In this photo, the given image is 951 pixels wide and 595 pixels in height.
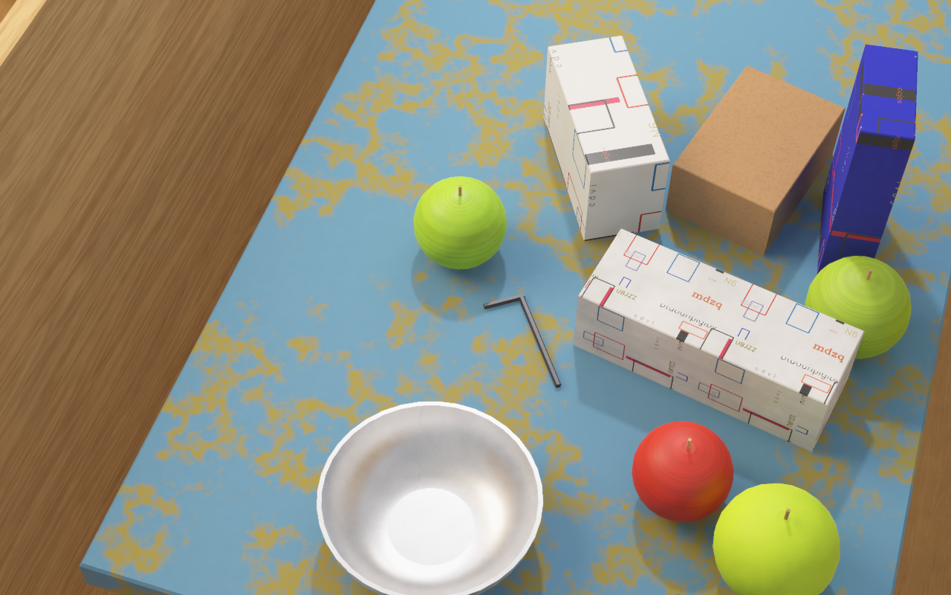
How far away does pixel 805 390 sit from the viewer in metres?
1.074

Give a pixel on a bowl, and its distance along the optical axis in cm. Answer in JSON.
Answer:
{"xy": [429, 500], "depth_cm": 108.8}

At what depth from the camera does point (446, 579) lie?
1.052 meters

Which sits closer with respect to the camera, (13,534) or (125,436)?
(13,534)

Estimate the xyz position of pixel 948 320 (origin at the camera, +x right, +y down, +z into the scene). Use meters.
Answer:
(0.667, 0.033, 2.226)

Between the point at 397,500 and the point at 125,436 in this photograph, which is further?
the point at 125,436

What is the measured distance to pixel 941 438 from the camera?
2.112m

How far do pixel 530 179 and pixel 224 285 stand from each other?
489 mm

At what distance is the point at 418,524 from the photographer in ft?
3.534

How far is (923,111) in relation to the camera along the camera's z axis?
131.3cm

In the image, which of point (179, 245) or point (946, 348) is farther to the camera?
point (946, 348)

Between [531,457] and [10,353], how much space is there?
425 mm

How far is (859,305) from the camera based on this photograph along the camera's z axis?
111.5 centimetres

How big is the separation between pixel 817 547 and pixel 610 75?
0.413 metres

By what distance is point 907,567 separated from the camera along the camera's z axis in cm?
199.9

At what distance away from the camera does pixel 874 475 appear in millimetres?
1107

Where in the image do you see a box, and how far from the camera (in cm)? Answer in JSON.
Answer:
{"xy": [605, 137], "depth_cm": 118.3}

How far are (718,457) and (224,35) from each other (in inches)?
26.36

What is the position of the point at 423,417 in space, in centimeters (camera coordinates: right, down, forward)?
(-3.6, 8.3, 109.4)
